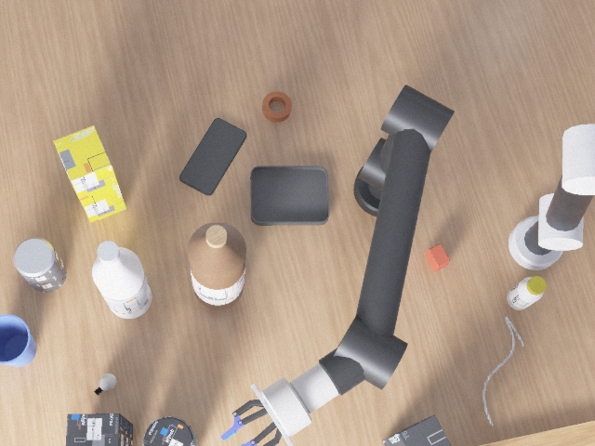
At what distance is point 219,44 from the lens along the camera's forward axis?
1740mm

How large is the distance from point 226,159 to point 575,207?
24.54 inches

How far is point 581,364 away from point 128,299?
0.791 metres

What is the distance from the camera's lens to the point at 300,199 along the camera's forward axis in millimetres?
1657

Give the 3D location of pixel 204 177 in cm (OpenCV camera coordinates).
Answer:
(-16.8, -8.3, 165.1)

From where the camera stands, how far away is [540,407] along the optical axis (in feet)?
5.184

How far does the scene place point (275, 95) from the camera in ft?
5.566

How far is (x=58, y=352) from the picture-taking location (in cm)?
154.9

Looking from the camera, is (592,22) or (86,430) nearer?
(86,430)

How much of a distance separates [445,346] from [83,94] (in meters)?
0.799

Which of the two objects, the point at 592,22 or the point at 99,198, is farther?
the point at 592,22

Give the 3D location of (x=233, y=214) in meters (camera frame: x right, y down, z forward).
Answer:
(-0.114, -0.016, 1.643)

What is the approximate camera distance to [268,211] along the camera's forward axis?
5.400 feet

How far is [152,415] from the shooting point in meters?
1.529

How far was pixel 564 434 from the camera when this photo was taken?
156.7 centimetres

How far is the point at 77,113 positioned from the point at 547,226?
855mm

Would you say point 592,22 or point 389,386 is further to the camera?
point 592,22
